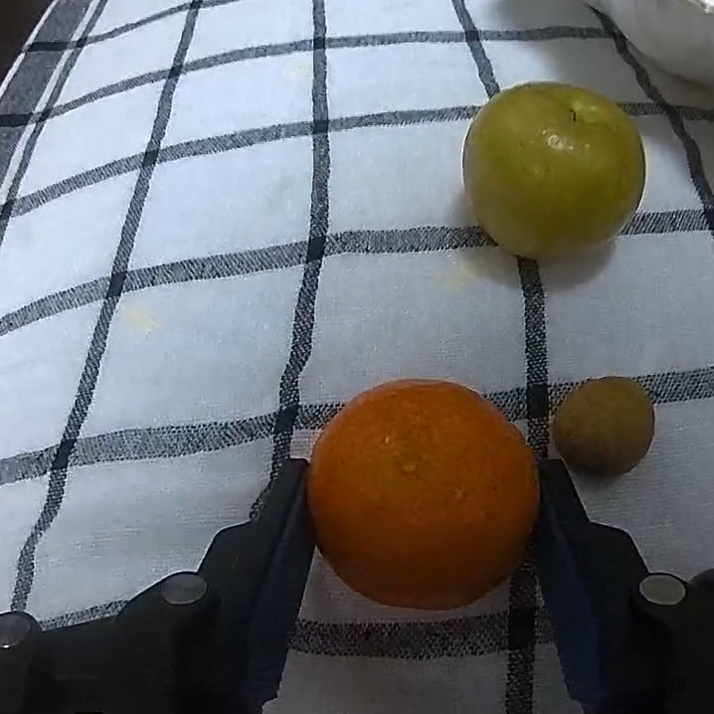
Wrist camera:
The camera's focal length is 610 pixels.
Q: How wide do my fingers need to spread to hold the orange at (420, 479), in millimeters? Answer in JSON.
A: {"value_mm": 40}
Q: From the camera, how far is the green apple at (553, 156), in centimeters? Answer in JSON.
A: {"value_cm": 14}
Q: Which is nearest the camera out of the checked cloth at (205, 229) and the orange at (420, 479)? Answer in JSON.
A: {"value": "orange"}
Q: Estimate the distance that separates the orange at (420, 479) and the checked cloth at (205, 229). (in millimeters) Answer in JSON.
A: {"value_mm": 116}
